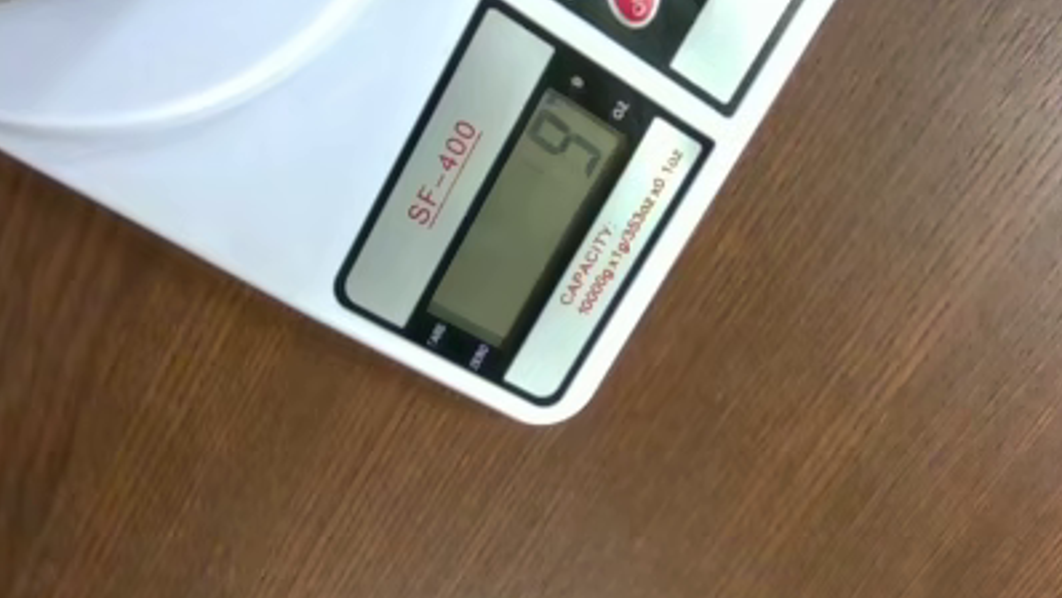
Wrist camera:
Input: Teleop here, how wide is the display so I can set the jaws?
Output: 1.8 cm
Input: how long is the thing, the display
A) 3.1 cm
B) 5.1 cm
Output: B
